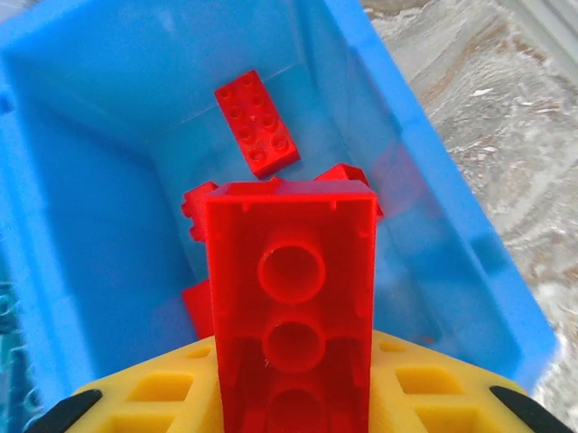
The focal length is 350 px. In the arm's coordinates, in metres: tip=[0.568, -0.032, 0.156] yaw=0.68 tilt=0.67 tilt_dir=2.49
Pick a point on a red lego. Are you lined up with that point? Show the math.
Red lego: at (291, 298)
Going straight down, the gripper lands at: (294, 350)
Error right in the picture ≈ 0.006 m
Error up in the picture ≈ 0.014 m
Picture right, in the arm's axes = (cos(yaw), sin(yaw)) = (cos(0.68), sin(0.68)) = (0.778, 0.629)
Picture up, in the arm's axes = (-sin(yaw), cos(yaw)) = (-0.629, 0.778)
Move = error right × picture right + error up × picture up = 0.006 × (0.778, 0.629) + 0.014 × (-0.629, 0.778) = (-0.004, 0.015) m
New position = tip + move = (0.568, -0.032) + (-0.004, 0.015) = (0.564, -0.017) m
Length of the move = √((-0.004)² + 0.015²) = 0.016 m
Lined up (within 0.02 m)? 0.016 < 0.02, so yes
